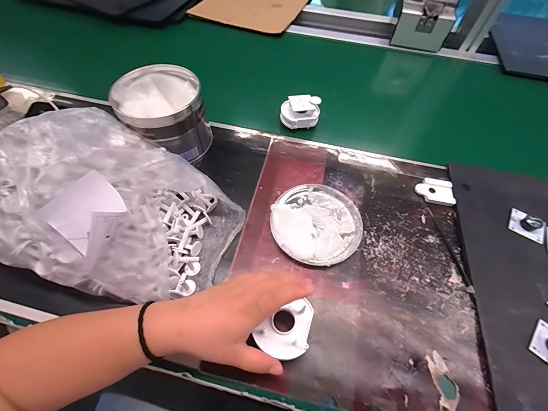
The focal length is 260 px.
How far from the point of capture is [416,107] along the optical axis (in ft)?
2.697

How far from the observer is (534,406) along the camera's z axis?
0.270 m

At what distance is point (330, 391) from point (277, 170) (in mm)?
305

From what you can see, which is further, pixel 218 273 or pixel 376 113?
pixel 376 113

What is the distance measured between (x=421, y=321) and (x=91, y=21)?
1227 mm

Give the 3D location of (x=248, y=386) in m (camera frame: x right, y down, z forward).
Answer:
(-0.027, 0.193, 0.279)

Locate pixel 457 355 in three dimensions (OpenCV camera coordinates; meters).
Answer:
(0.209, 0.171, 0.299)

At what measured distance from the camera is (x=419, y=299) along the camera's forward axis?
33.2 cm

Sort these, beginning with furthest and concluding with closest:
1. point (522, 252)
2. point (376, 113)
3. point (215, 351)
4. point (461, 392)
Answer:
point (376, 113) > point (522, 252) > point (461, 392) > point (215, 351)

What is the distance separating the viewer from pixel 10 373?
24.4 cm

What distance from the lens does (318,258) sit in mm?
354

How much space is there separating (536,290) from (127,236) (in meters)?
0.518

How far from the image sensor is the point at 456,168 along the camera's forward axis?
0.449 metres

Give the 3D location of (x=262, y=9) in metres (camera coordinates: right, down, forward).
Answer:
(-0.033, -0.560, 0.747)

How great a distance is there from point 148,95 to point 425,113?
0.800 metres

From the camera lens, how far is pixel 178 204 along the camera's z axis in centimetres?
37.5

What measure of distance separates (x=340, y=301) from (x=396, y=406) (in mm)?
114

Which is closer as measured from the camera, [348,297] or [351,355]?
[351,355]

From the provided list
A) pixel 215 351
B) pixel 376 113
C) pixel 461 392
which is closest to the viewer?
pixel 215 351

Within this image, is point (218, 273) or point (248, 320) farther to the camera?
point (218, 273)

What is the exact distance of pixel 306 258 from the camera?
35.2cm

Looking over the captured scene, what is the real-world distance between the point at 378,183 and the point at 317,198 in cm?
10.9

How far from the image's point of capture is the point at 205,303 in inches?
10.43
